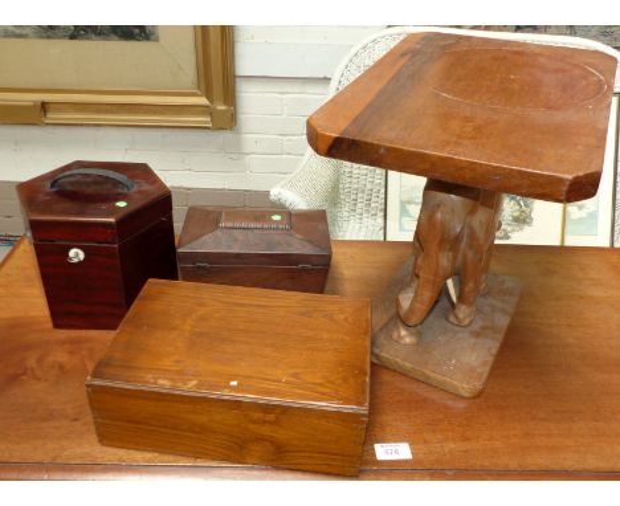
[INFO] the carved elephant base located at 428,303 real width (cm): 17.7
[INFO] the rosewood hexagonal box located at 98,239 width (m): 0.211
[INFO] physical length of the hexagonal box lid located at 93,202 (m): 0.212
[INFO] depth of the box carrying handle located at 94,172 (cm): 144.9
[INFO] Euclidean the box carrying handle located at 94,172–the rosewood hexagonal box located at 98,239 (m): 0.119
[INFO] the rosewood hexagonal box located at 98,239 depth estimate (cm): 138.4
